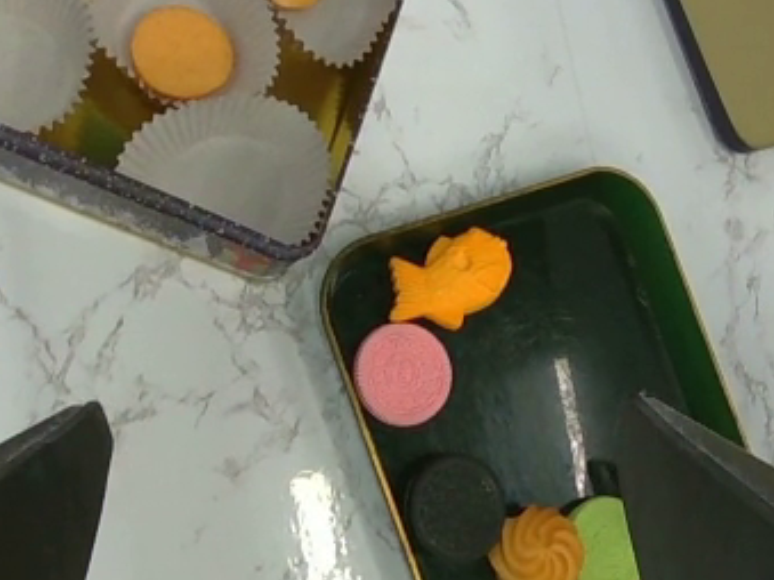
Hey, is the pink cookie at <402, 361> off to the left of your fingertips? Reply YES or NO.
NO
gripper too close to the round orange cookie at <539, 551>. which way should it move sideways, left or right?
left
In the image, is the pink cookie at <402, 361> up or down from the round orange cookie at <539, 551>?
up
